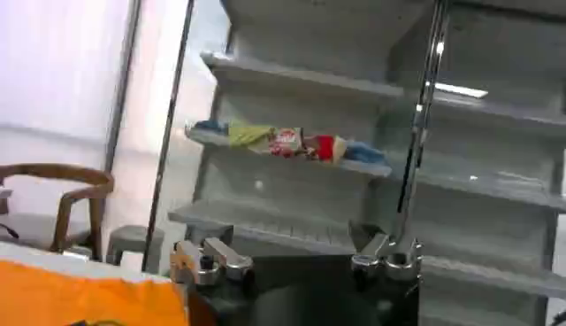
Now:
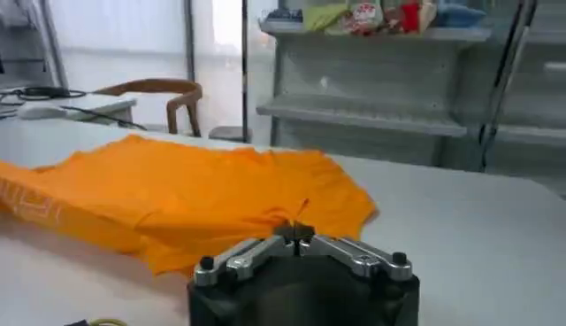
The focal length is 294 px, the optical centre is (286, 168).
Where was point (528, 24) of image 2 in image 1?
[418, 167]
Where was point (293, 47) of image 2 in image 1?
[218, 156]
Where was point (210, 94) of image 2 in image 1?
[125, 188]
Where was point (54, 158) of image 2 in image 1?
out of view
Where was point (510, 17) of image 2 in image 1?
[404, 160]
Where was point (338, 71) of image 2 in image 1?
[261, 183]
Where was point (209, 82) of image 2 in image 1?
[127, 176]
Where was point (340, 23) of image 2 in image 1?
[263, 142]
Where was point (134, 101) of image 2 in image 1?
[11, 192]
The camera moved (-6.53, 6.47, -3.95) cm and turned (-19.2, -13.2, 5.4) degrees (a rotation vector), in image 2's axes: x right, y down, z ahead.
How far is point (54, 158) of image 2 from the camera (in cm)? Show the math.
Same point in image 1: out of view, so can't triangulate
Depth: about 55.8 cm
